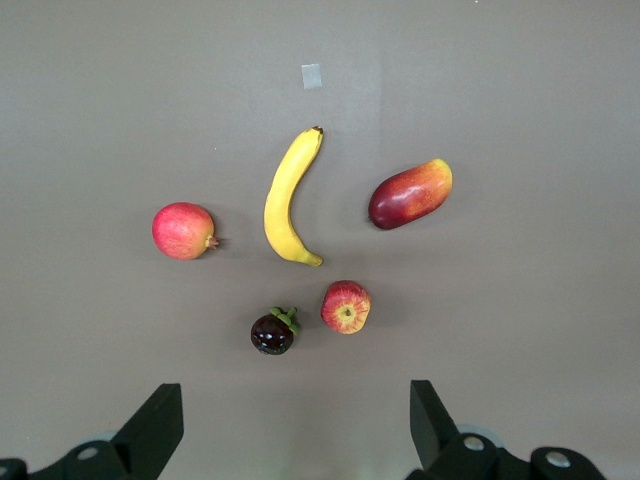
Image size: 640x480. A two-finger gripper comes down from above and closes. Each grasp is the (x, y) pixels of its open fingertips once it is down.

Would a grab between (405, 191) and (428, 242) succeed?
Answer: No

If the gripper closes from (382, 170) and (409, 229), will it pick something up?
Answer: Yes

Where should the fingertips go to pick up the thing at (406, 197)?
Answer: [[396, 165], [420, 222]]

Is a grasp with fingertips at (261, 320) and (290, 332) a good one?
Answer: No

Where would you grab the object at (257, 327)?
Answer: [[247, 319], [303, 337]]

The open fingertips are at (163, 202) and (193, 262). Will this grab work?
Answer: Yes

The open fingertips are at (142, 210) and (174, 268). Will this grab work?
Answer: No

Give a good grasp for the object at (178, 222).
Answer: [[167, 199], [200, 260]]

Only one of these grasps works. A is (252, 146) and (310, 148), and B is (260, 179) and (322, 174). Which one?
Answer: B

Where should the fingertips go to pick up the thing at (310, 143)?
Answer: [[261, 198], [300, 199]]

